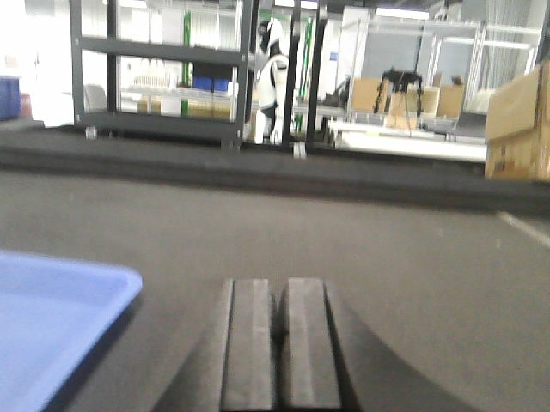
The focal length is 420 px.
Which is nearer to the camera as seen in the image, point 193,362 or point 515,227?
point 193,362

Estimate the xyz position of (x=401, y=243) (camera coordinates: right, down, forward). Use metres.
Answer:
(0.218, 0.088, 0.730)

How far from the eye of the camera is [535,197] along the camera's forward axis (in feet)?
3.12

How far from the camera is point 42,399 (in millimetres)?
278

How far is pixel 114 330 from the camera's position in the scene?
0.41m

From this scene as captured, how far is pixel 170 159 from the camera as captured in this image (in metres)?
1.00

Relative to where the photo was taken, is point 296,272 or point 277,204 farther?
point 277,204

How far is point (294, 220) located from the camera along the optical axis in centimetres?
80.5

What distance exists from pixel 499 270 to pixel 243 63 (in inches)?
43.61

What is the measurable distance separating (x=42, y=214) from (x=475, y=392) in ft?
2.23

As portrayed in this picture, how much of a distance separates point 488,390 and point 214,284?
0.31 meters

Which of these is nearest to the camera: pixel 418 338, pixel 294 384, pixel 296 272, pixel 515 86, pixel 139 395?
pixel 294 384

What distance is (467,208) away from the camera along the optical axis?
96.7cm

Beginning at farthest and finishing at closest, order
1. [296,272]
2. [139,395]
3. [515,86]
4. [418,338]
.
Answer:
1. [515,86]
2. [296,272]
3. [418,338]
4. [139,395]

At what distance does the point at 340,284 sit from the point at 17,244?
1.466ft

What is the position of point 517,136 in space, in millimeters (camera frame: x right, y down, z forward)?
(586, -133, 1034)

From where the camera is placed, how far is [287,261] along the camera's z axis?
61.4 centimetres

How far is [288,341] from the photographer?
89mm

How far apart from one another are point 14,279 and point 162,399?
47.8 centimetres

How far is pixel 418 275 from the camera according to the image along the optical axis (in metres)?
0.60

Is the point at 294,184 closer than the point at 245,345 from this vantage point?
No

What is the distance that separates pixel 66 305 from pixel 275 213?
450 mm

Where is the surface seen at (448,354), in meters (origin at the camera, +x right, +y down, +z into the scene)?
(0.174, 0.163, 0.429)
